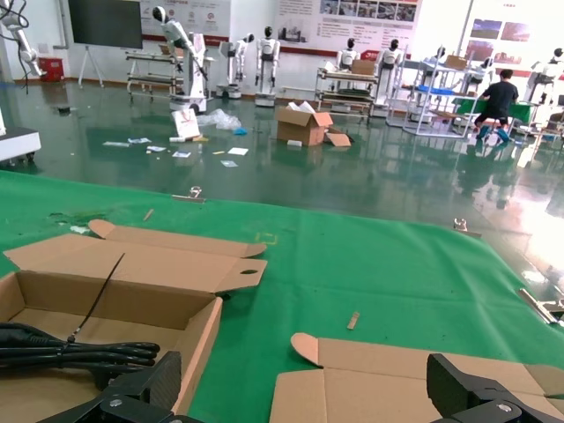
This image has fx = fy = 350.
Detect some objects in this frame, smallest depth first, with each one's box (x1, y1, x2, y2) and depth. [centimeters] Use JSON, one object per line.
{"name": "black cable bundle", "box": [0, 255, 160, 389], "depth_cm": 32.0}
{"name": "open cardboard box", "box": [270, 333, 564, 423], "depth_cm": 34.9}
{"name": "open cardboard box", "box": [0, 220, 266, 423], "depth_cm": 38.8}
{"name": "white humanoid robot", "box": [0, 0, 44, 162], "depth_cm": 242.7}
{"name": "white humanoid robot", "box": [524, 48, 564, 104], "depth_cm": 440.7}
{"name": "clear plastic bag", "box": [197, 109, 241, 130], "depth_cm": 446.5}
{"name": "white humanoid robot", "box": [375, 39, 403, 106], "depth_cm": 484.9}
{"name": "white humanoid robot", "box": [152, 6, 207, 113], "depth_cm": 484.9}
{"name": "black television screen", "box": [69, 0, 143, 48], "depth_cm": 502.0}
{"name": "white humanoid robot", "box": [331, 38, 360, 113], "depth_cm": 512.5}
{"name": "red box", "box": [39, 58, 64, 82], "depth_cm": 516.9}
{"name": "white humanoid robot", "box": [256, 26, 280, 108], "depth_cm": 517.5}
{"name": "white humanoid robot", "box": [216, 33, 255, 99], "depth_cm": 529.7}

